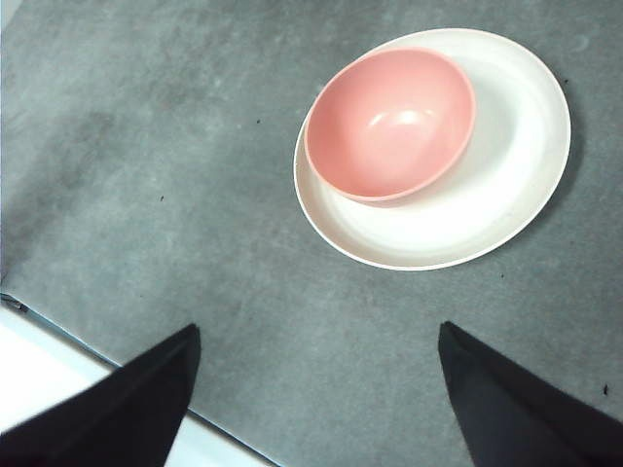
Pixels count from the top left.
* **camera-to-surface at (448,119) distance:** 33.3 cm.
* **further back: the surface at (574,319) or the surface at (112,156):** The surface at (112,156).
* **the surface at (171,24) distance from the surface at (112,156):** 18.9 cm.
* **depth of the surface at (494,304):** 29.4 cm.
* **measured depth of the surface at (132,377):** 9.1 cm.
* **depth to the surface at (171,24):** 55.7 cm.
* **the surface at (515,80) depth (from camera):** 33.6 cm.
